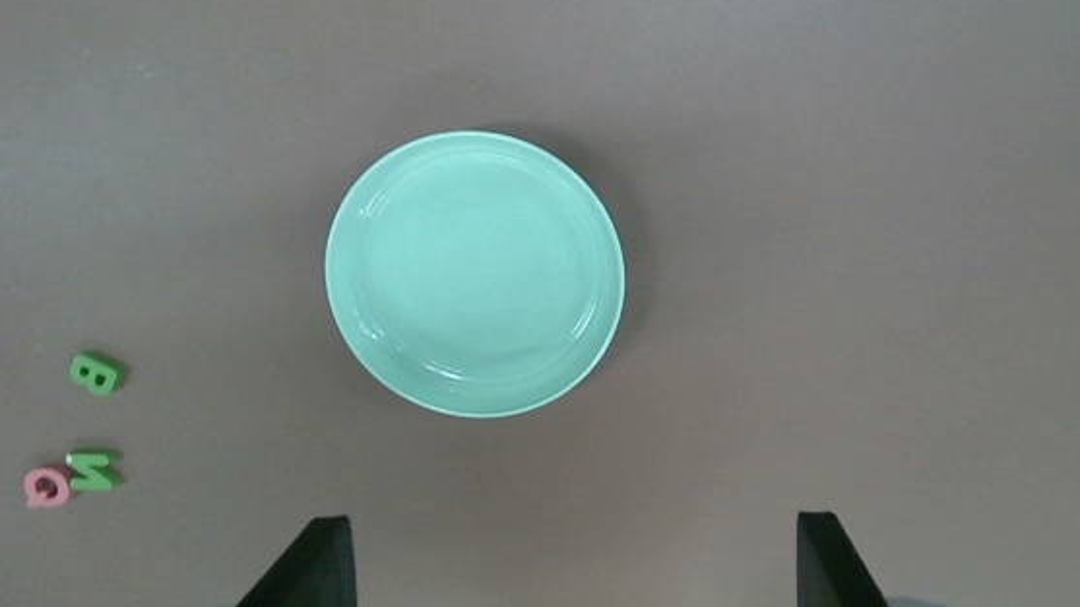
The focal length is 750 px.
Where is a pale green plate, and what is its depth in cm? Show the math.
Position in the image: (477, 274)
Edge pixels: (370, 169), (581, 380)
Apparent size = sqrt((581 - 370)^2 + (380 - 169)^2) = 298 px
Actual size: about 19.8 cm
Depth = focal length * actual size / apparent size = 750 * 19.8 / 298 = 49.8 cm
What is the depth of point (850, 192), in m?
0.507
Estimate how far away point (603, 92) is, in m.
0.490
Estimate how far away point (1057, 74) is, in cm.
48.7
